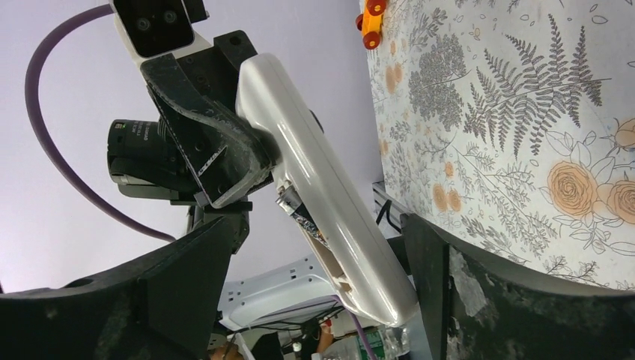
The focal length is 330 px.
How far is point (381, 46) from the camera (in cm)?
54.9
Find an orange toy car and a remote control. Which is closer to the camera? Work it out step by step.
Orange toy car: pixel (371, 21), depth ≈ 51.1 cm
Remote control: pixel (322, 187), depth ≈ 13.2 cm
Comparison: 13.2 < 51.1
Answer: remote control
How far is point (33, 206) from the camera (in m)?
0.705
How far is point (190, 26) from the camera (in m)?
0.226
